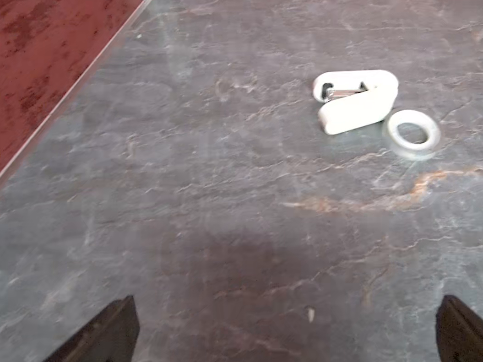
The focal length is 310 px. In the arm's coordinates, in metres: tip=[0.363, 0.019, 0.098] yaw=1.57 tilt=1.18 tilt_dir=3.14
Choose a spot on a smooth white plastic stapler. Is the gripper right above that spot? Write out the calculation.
Smooth white plastic stapler: at (356, 101)
Spot straight below the gripper: (283, 356)
Offset right in the image ~ 0.058 m
Offset up in the image ~ 0.154 m
Image right, in the arm's axes = (cos(yaw), sin(yaw)) = (cos(1.57), sin(1.57)) = (0.001, 1.000)
Image up, in the arm's axes = (-sin(yaw), cos(yaw)) = (-1.000, 0.001)
Move = offset right * image right + offset up * image up = 0.058 * (0.001, 1.000) + 0.154 * (-1.000, 0.001) = (-0.154, 0.058) m
Target = tip + move = (0.363, 0.019) + (-0.154, 0.058) = (0.209, 0.077) m
Distance to move = sqrt((-0.154)**2 + 0.058**2) = 0.165 m
Lined up (within 0.02 m)? 0.165 >= 0.02, so no
